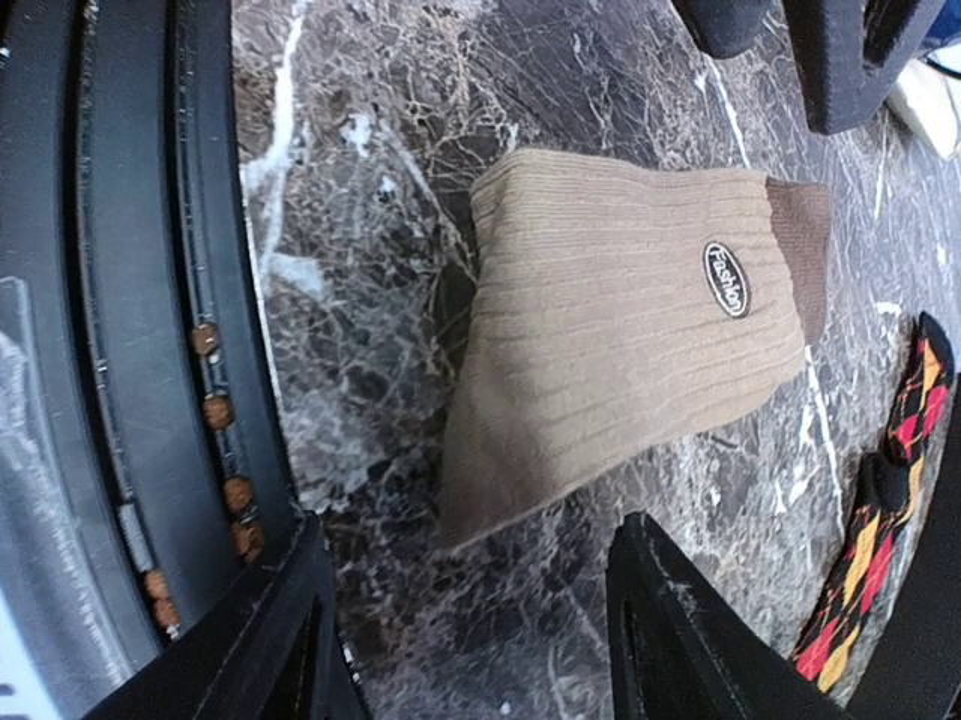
From the middle of the image, which direction, left or right, should a sideways sweep go so that it meets the tan-brown ribbed sock @ <641, 315> on its way to the border?
Answer:
right
What sign is the tan-brown ribbed sock @ <641, 315>'s horizontal offset from centre if rightward counts as positive, positive or negative?
Answer:
positive
